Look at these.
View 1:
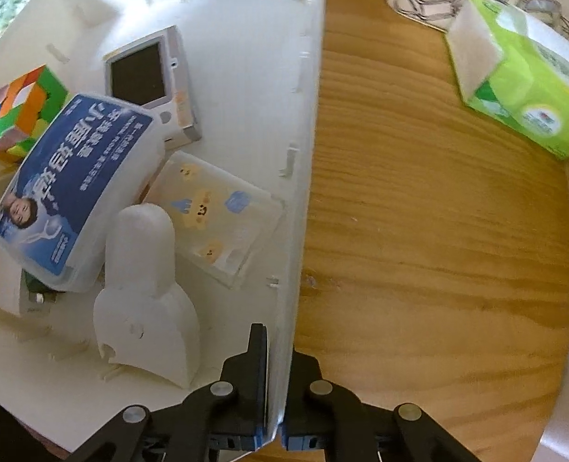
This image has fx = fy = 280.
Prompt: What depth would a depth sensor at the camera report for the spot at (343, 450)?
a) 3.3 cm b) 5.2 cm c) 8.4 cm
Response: b

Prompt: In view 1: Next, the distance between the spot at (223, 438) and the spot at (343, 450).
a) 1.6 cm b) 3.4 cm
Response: b

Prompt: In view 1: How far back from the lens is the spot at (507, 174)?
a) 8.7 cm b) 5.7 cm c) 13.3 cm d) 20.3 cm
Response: d

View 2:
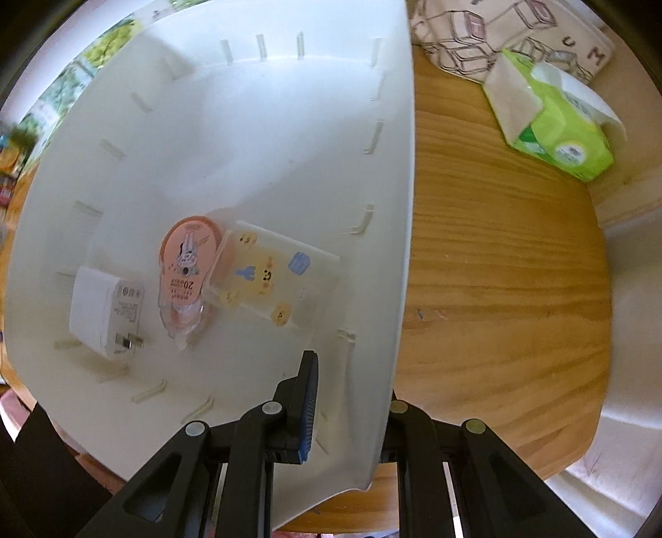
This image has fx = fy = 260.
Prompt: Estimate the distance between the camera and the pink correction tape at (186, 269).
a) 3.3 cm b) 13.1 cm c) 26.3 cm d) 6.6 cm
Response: b

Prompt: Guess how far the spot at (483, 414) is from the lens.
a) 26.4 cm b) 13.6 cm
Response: b

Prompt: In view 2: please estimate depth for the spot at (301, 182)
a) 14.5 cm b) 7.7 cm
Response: a

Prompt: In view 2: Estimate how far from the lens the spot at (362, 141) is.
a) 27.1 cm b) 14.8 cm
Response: b

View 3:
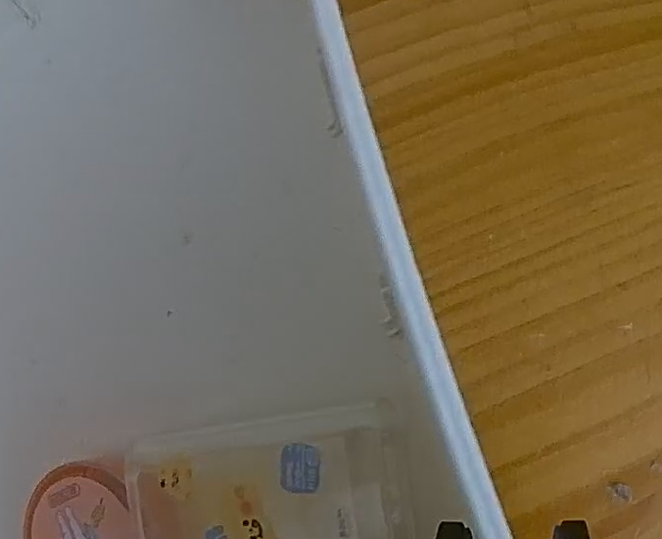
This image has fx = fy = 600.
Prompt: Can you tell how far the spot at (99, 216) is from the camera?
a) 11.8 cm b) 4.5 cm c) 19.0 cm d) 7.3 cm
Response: c

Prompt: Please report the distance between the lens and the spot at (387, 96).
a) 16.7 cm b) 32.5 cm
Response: a

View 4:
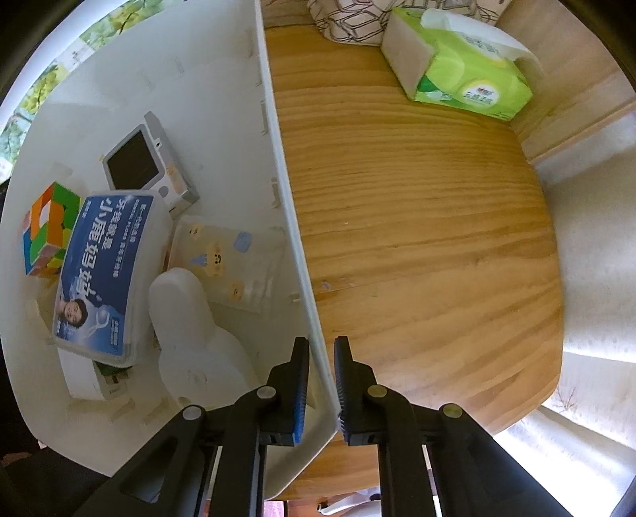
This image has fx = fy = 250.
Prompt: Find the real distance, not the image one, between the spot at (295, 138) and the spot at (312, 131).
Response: 2.0 cm.

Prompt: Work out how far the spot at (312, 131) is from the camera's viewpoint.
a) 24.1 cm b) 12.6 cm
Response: a

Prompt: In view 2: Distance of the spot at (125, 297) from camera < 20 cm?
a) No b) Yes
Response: b

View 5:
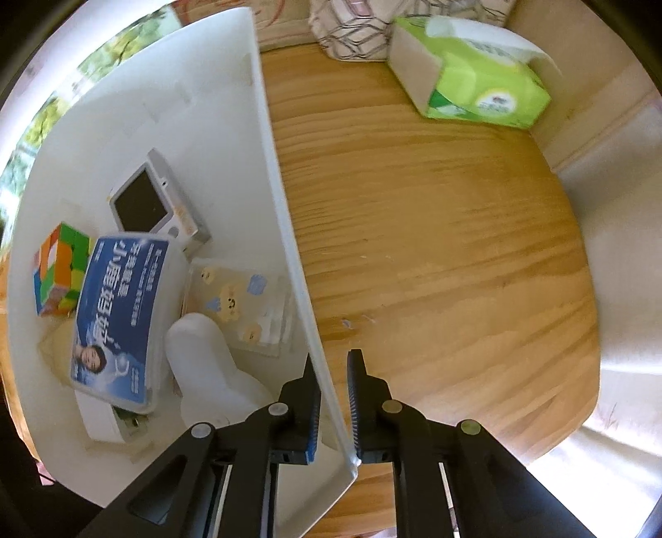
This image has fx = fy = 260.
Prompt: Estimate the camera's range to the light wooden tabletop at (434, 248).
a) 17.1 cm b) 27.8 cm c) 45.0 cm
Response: a

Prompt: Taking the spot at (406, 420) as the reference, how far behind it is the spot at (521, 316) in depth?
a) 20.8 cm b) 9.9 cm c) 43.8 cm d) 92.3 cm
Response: b

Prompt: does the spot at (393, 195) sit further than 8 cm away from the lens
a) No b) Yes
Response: b

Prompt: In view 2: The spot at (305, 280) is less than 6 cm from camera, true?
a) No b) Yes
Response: a

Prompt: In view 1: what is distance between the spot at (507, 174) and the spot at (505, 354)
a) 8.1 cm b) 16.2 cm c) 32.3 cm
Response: b

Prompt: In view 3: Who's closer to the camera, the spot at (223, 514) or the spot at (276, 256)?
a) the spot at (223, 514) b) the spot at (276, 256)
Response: a

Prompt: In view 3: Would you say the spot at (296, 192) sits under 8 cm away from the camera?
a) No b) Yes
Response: a

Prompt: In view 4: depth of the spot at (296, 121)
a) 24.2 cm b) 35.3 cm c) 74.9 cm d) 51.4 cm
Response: a

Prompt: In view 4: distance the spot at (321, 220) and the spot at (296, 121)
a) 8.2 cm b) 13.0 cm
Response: b

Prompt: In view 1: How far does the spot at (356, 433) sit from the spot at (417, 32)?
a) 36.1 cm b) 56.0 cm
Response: a

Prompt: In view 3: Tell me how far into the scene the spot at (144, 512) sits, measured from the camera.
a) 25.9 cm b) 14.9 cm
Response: b

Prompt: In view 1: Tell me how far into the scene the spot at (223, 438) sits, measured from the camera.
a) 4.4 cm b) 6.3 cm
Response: b

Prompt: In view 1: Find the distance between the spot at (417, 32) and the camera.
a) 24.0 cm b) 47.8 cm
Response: a

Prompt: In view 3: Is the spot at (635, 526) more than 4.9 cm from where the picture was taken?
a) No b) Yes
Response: b

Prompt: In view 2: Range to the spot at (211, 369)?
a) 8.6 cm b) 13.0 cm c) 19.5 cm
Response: b

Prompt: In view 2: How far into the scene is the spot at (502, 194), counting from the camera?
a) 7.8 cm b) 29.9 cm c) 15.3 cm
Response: c

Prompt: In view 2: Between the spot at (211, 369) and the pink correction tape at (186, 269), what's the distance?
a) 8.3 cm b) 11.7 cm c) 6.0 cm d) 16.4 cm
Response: c

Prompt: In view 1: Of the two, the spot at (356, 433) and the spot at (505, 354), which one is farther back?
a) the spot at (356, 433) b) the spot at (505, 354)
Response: b

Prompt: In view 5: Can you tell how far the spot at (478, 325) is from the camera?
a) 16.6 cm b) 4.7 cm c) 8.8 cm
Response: a

